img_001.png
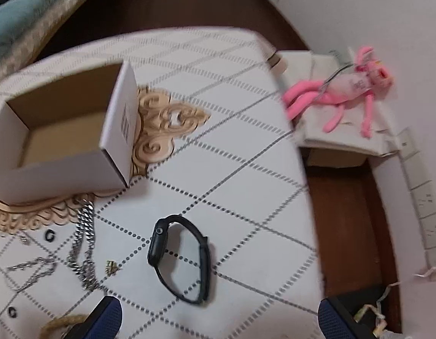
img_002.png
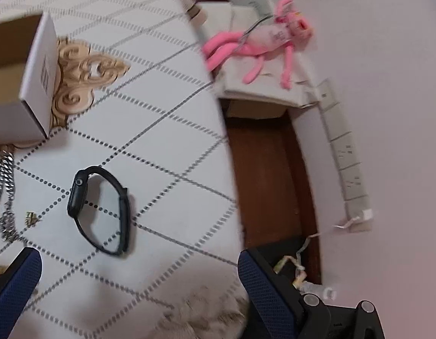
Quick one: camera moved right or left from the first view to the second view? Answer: right
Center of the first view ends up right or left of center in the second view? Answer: left
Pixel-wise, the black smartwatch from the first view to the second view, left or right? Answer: left
